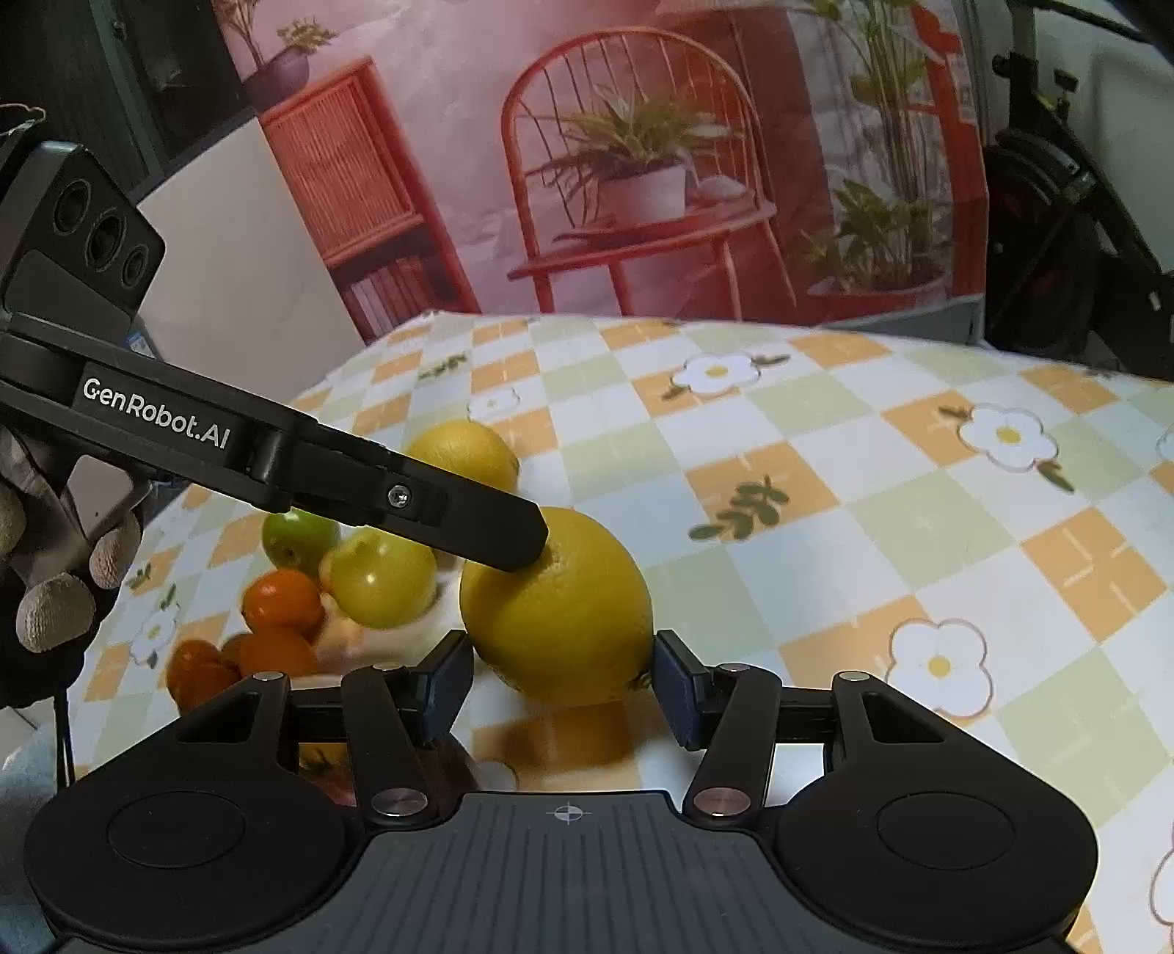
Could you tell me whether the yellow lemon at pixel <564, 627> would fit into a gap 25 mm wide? nope
